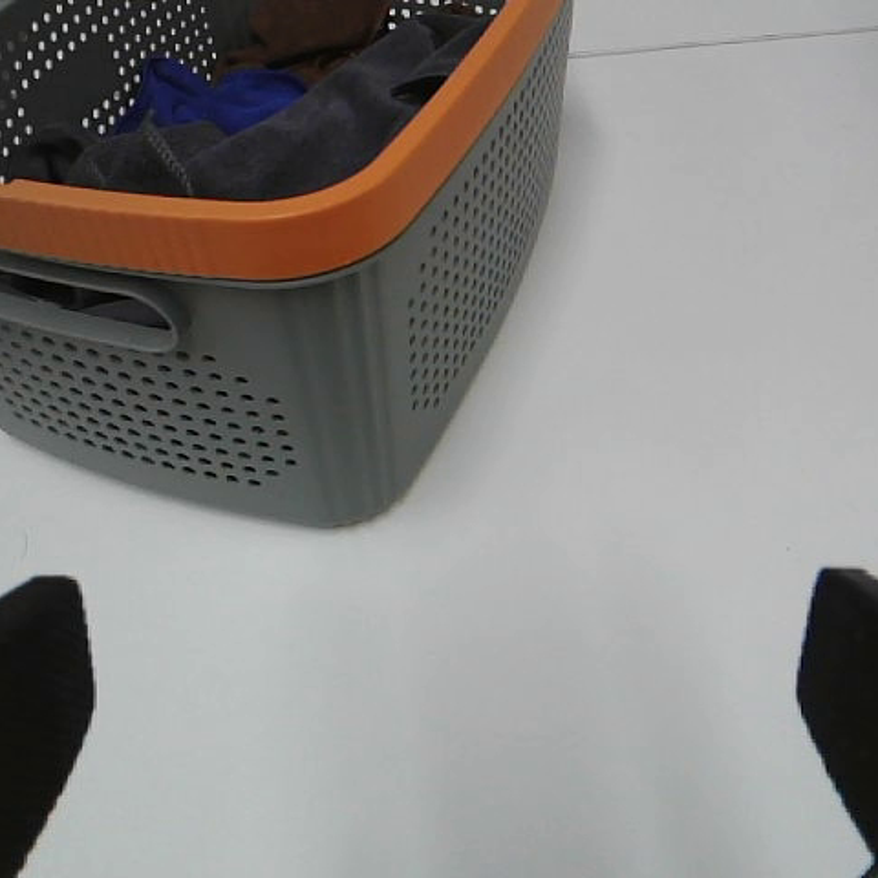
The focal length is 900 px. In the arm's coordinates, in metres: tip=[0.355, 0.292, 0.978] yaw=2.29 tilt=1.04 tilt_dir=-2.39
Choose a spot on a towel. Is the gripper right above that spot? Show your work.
Towel: at (313, 128)
Going straight down, the gripper lands: below the image
Gap right in the image ≈ -0.079 m
Gap up in the image ≈ 0.385 m
Image right, in the arm's axes = (cos(yaw), sin(yaw)) = (cos(2.29), sin(2.29)) = (-0.659, 0.752)
Image up, in the arm's axes = (-sin(yaw), cos(yaw)) = (-0.752, -0.659)
Move = gap right × image right + gap up × image up = -0.079 × (-0.659, 0.752) + 0.385 × (-0.752, -0.659) = (-0.237, -0.313) m
New position = tip + move = (0.355, 0.292) + (-0.237, -0.313) = (0.118, -0.021) m
Distance to move = √((-0.237)² + (-0.313)²) = 0.393 m
Lined up (within 0.02 m)? 0.393 ≥ 0.02, so no
